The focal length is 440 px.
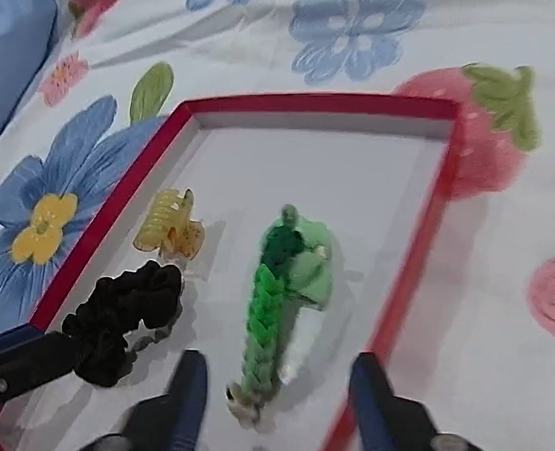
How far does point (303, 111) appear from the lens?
0.277 meters

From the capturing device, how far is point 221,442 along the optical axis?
0.596 ft

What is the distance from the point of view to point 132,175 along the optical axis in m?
0.303

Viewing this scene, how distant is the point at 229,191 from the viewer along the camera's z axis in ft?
0.922

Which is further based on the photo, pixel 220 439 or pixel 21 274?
pixel 21 274

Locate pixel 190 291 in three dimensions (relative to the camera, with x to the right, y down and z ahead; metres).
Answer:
(-0.049, 0.037, 0.245)

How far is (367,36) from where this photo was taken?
0.308m

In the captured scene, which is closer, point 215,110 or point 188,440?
point 188,440

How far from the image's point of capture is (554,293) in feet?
0.516

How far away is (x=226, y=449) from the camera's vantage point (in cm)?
17.8

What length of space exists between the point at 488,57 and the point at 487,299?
16.0cm

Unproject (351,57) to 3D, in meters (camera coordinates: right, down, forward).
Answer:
(0.055, -0.126, 0.311)

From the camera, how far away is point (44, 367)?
0.499ft

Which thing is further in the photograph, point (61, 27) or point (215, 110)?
point (61, 27)

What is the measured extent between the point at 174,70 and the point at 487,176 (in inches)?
11.86

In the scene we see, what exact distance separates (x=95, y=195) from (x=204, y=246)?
13.6cm

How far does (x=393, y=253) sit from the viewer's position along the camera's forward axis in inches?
8.10

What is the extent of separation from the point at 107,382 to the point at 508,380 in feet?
0.667

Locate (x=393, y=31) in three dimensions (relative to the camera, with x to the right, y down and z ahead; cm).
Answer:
(8.5, -14.3, 29.5)

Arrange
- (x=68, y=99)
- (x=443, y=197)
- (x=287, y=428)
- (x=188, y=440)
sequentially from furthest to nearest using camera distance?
1. (x=68, y=99)
2. (x=443, y=197)
3. (x=287, y=428)
4. (x=188, y=440)

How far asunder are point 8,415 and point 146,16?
0.414m

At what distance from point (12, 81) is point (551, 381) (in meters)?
0.652

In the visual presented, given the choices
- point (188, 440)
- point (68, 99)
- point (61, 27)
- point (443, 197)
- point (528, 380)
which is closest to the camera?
point (188, 440)
